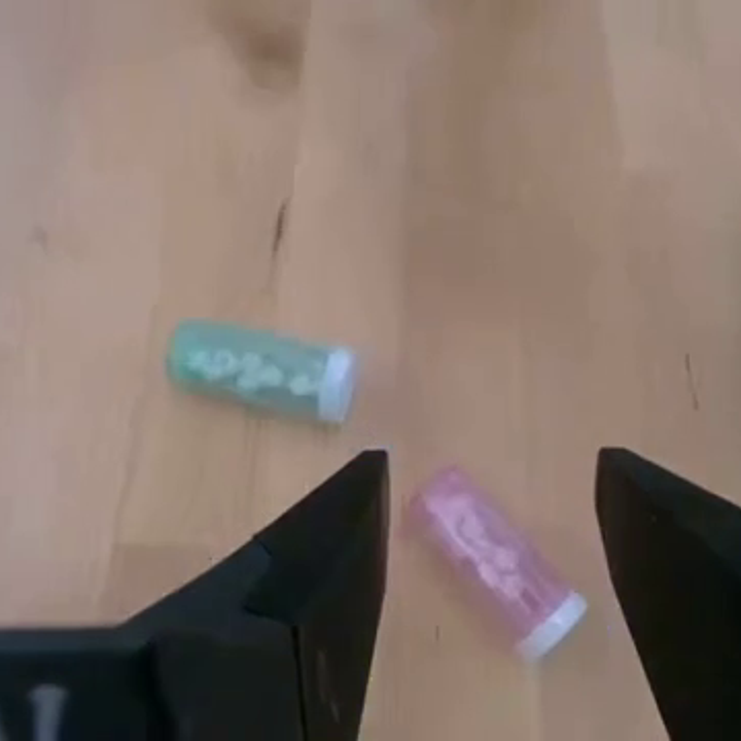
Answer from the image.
Coming at the teal bottle located at [252, 367] from the side nearest the gripper: is that from the right or left in the image?
[1] left
[2] right
Answer:
[2]
If the teal bottle located at [252, 367] were pushed to the left in the image, would it end up nearer the photo's centre?
[1] no
[2] yes
Answer:
[1]
